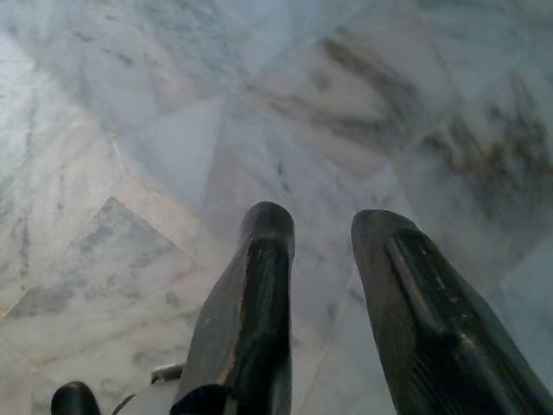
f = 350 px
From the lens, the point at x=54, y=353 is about 61.2 centimetres away.
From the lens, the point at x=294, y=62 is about 75.6 centimetres away.
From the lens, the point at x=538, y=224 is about 76.7 centimetres away.
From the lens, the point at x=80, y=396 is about 58.4 centimetres away.
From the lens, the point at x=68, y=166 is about 67.5 centimetres away.
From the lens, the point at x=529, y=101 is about 84.8 centimetres away.
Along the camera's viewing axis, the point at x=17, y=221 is 65.2 centimetres out.
